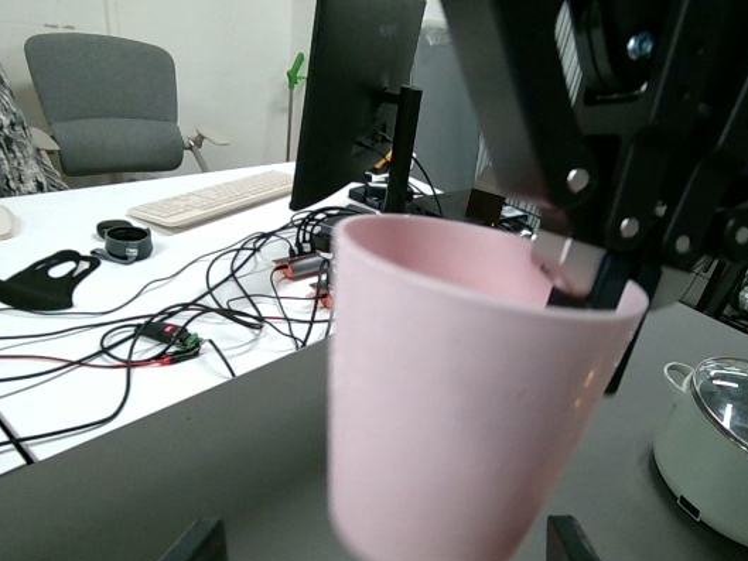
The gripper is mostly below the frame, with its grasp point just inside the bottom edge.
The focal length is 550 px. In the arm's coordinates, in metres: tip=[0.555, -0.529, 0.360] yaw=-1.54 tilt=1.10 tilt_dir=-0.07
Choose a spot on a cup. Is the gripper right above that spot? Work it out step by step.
Cup: at (463, 410)
Where the gripper would land: below the picture
Error right in the picture ≈ 0.013 m
Error up in the picture ≈ 0.016 m
Picture right, in the arm's axes = (cos(yaw), sin(yaw)) = (cos(-1.54), sin(-1.54)) = (0.031, -1.000)
Picture up, in the arm's axes = (-sin(yaw), cos(yaw)) = (1.000, 0.031)
Move = error right * picture right + error up * picture up = 0.013 * (0.031, -1.000) + 0.016 * (1.000, 0.031) = (0.016, -0.013) m
Goal = tip + move = (0.555, -0.529) + (0.016, -0.013) = (0.571, -0.542) m
Distance to move = sqrt(0.016^2 + (-0.013)^2) = 0.021 m
Lined up (within 0.02 m)? 0.021 >= 0.02, so no
